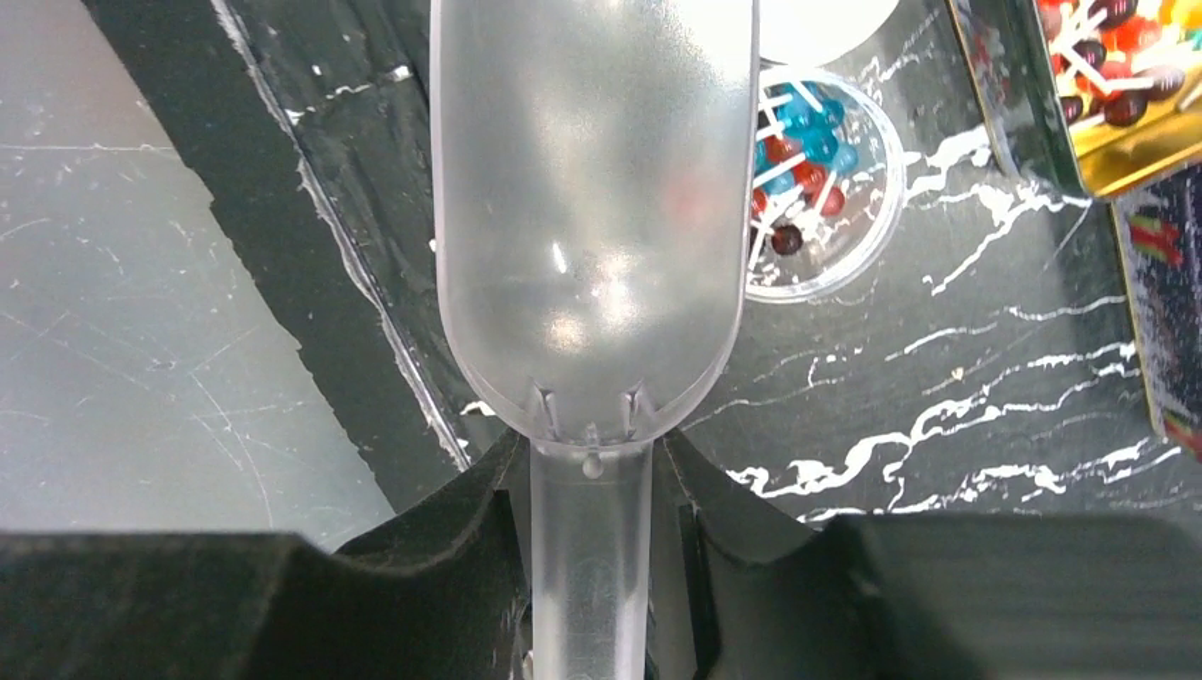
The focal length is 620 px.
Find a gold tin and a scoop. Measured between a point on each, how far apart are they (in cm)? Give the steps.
Gold tin: at (1099, 162), depth ≈ 24.2 cm
Scoop: at (594, 91), depth ≈ 10.5 cm
Difference in the image plane ≈ 20.1 cm
Depth difference = 24.2 - 10.5 = 13.7 cm
Distance = √(difference in the image plane² + depth difference²) = √(20.1² + 13.7²) = 24.3 cm
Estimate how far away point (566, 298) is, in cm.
11.2
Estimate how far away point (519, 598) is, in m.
0.094
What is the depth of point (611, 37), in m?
0.103
